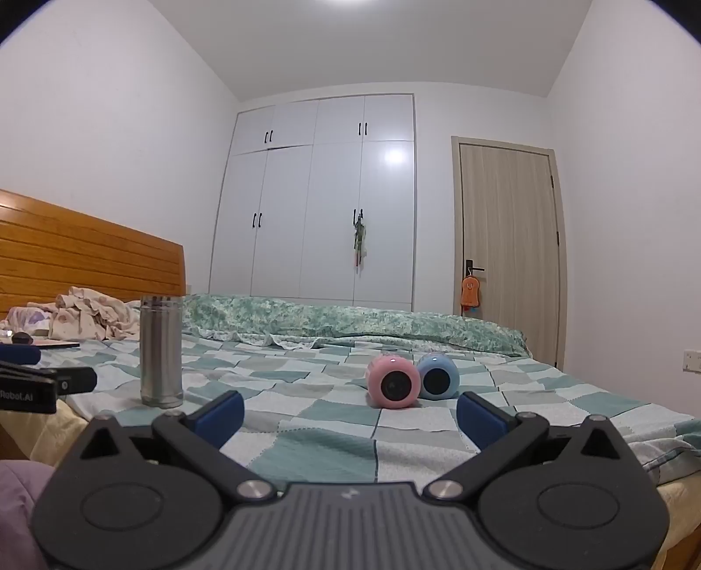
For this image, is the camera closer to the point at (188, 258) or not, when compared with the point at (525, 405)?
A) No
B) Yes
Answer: A
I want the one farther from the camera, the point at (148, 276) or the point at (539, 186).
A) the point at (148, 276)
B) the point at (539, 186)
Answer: B
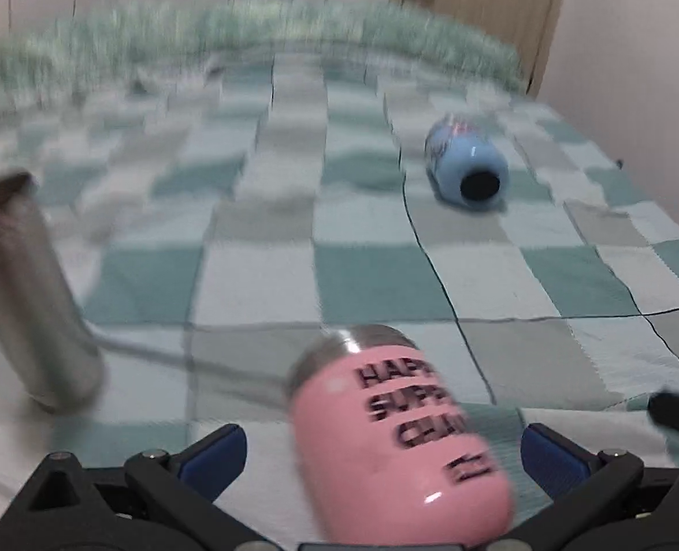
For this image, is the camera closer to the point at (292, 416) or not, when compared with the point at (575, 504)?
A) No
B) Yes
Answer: A
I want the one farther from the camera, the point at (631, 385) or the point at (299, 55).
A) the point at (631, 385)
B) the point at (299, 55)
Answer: B
